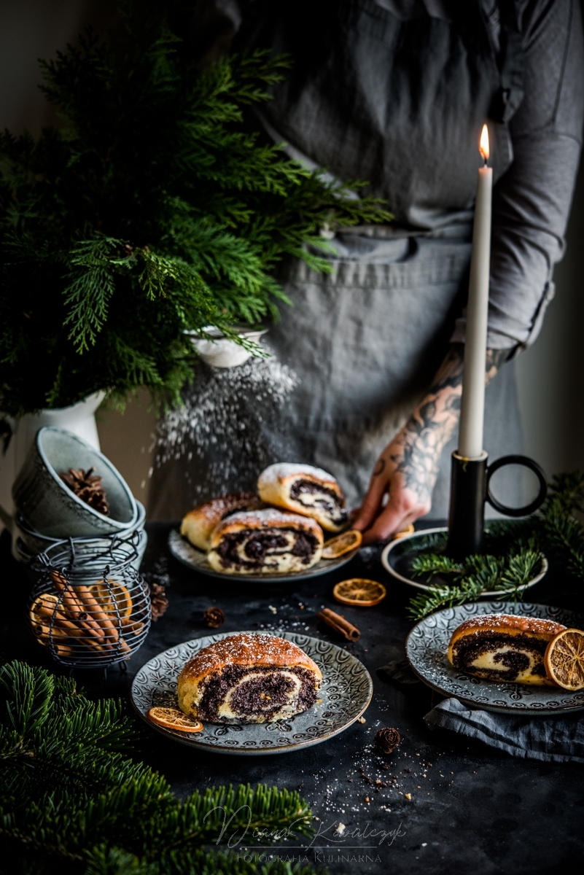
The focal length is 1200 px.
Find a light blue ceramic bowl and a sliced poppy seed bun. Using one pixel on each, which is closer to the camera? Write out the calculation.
Light blue ceramic bowl: at (79, 546), depth ≈ 113.6 cm
Sliced poppy seed bun: at (249, 681), depth ≈ 100.3 cm
Depths: 100.3 < 113.6
Closer to the camera: sliced poppy seed bun
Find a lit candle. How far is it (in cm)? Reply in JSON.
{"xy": [477, 316], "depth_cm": 116.4}
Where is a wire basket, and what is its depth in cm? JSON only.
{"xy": [89, 604], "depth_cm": 105.9}
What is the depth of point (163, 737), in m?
0.977
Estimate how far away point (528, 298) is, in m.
1.570
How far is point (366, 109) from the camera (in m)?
1.505
